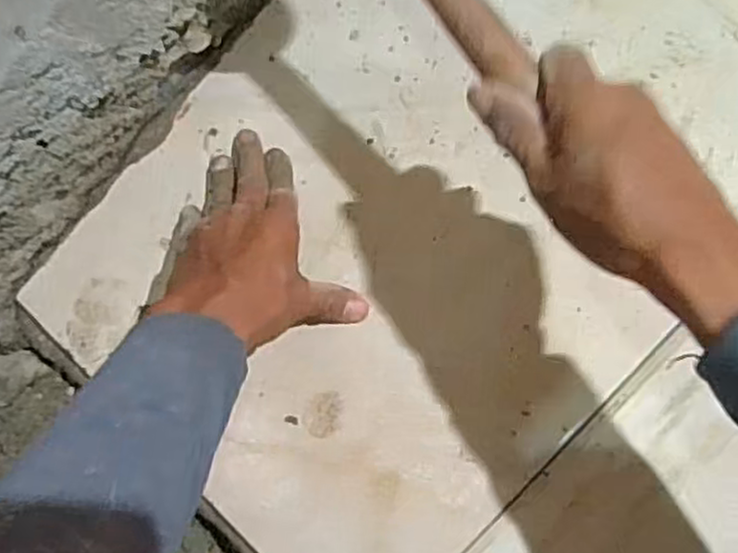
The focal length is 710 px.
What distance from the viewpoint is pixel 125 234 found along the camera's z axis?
554 millimetres

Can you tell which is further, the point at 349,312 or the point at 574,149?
the point at 349,312

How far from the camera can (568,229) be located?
328 mm

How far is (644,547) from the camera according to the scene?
46.1cm

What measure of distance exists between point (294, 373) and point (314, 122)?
18.6 centimetres

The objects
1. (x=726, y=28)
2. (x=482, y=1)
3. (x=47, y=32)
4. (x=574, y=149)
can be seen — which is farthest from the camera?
(x=726, y=28)

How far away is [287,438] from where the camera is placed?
0.51 meters

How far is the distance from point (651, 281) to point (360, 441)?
0.27 metres

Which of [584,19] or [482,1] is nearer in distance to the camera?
[482,1]

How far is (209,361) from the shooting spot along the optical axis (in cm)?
35.9

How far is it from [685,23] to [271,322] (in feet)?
1.14

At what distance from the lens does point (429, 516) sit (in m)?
0.49

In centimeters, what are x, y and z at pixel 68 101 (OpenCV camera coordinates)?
(-18.6, -10.8, 45.8)

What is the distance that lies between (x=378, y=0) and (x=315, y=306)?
23.4cm

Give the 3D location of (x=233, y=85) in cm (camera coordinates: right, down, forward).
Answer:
(-10.1, -14.4, 54.8)

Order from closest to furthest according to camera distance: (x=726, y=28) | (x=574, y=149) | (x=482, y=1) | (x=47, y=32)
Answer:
(x=574, y=149), (x=482, y=1), (x=47, y=32), (x=726, y=28)

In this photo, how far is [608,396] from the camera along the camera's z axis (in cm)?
47.1

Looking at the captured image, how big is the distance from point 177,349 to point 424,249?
209 mm

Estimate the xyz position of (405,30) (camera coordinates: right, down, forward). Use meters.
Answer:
(0.028, -0.180, 0.525)

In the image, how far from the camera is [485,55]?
1.175 ft

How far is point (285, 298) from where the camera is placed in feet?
1.44

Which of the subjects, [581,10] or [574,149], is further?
[581,10]

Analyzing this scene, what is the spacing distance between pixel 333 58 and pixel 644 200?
0.30 m
